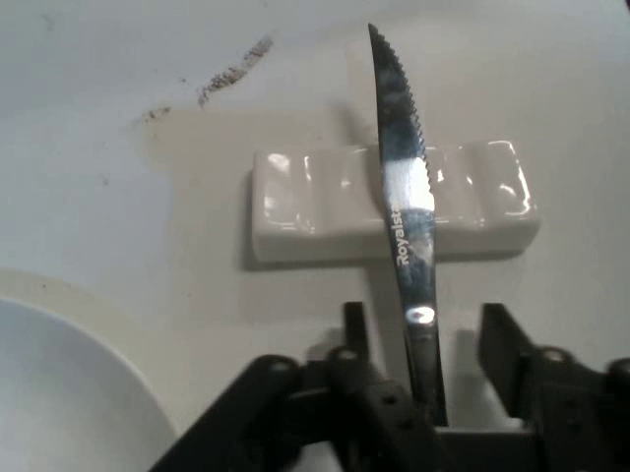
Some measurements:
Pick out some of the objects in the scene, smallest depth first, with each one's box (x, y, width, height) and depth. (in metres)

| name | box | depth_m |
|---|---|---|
| white plate | [0, 300, 175, 172] | 0.191 |
| silver serrated knife | [369, 25, 78, 400] | 0.210 |

